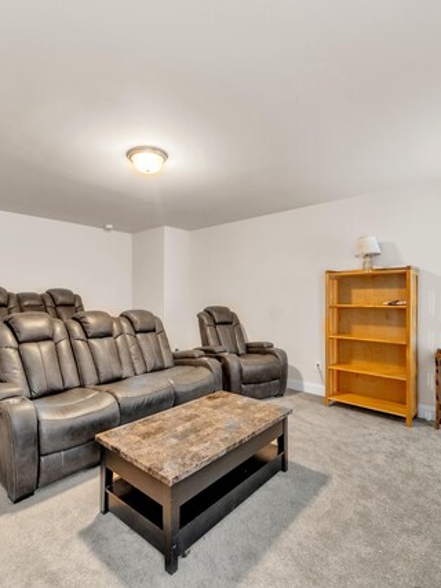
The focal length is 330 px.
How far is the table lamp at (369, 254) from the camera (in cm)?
358.8
